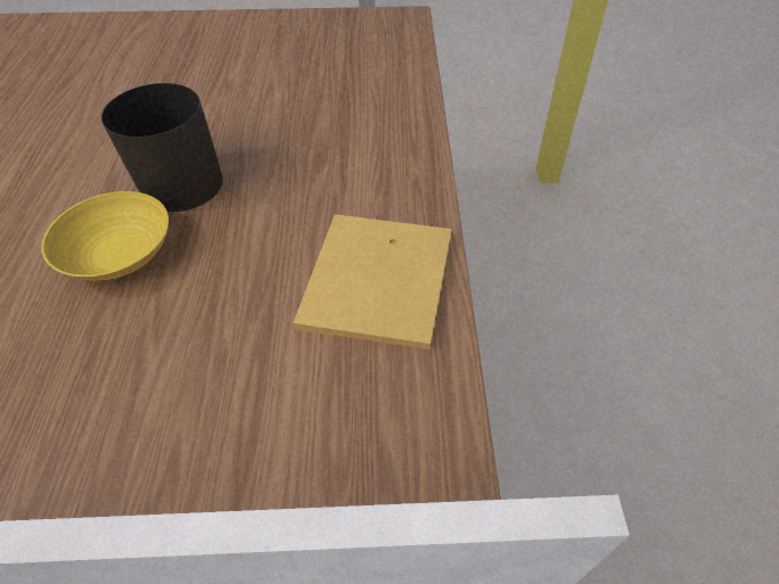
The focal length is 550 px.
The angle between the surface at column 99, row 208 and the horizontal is 57°.
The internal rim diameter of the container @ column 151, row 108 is 129 mm.
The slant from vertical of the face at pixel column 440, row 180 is 90°.
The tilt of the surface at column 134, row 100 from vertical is 1°.
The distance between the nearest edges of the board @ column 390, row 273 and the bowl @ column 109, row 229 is 204 mm.
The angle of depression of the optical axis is 51°.
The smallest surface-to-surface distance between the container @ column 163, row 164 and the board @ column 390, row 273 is 198 mm.
